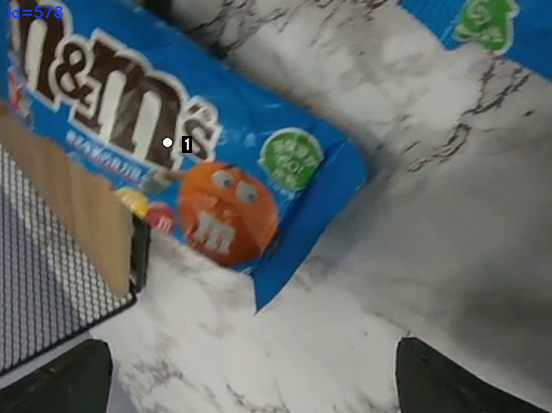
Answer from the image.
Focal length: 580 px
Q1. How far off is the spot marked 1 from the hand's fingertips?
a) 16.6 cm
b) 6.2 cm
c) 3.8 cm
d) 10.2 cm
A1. b) 6.2 cm

